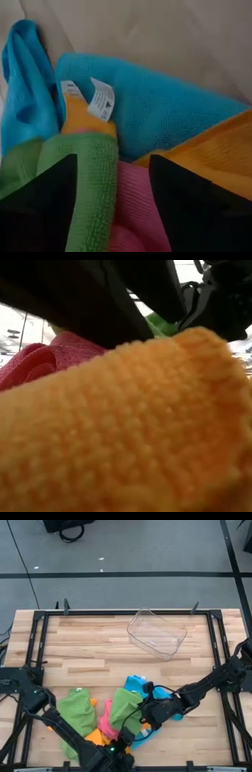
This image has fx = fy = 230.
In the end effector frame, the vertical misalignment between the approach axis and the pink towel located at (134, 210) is 1.0in down.
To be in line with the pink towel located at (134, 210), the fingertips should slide 0.4in to the right.
